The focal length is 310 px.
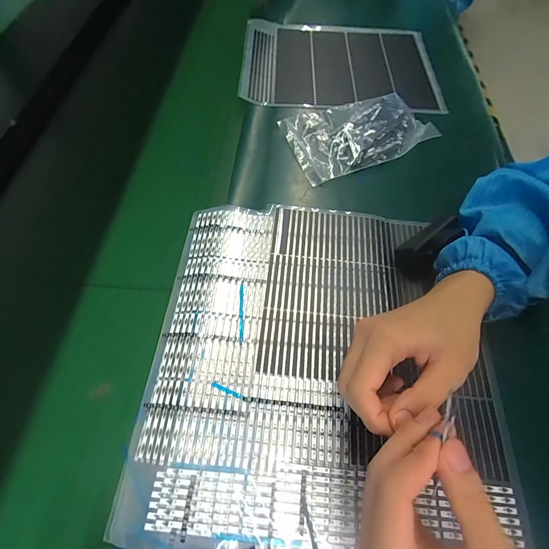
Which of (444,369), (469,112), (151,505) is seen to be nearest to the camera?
(444,369)

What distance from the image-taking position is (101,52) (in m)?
0.565

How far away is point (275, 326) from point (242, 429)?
0.308 feet

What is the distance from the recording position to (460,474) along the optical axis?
0.559 ft

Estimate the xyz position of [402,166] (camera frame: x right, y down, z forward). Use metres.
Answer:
(0.162, -0.137, 0.399)

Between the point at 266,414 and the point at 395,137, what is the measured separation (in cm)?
37.6

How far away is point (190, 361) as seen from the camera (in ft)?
0.926

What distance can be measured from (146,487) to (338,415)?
0.161 m

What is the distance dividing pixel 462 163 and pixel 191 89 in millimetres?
471

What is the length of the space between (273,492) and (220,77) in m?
0.610

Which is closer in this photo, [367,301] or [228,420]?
[228,420]

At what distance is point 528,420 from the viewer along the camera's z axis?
0.281m

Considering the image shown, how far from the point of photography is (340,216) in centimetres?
36.5

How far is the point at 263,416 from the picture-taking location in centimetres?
26.5

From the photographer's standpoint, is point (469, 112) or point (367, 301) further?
point (469, 112)

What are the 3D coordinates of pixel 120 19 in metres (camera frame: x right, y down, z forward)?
(-0.281, -0.466, 0.575)

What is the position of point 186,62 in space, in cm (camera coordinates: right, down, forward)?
(-16.8, -40.5, 60.0)

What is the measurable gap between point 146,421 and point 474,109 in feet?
2.025

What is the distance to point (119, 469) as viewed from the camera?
26.0 centimetres

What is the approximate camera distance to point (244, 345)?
11.59 inches

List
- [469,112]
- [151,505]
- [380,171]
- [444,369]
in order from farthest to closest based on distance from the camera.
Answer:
1. [469,112]
2. [380,171]
3. [151,505]
4. [444,369]

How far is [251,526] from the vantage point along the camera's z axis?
0.231 meters

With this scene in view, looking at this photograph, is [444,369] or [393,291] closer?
[444,369]
